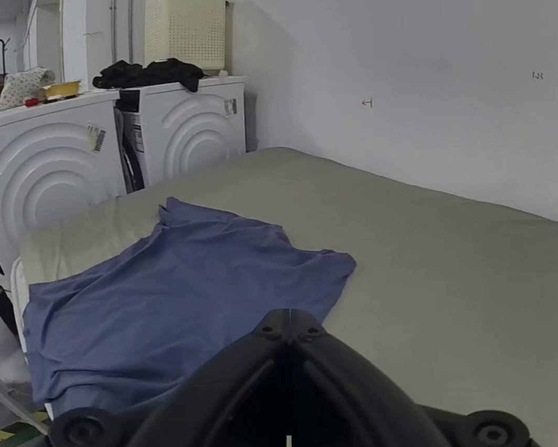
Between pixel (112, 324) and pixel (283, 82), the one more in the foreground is pixel (112, 324).
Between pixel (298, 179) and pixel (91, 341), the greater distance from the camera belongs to pixel (298, 179).
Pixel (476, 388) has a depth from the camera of 13 in.
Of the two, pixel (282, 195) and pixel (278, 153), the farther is pixel (278, 153).
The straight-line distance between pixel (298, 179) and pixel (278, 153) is 13 in.
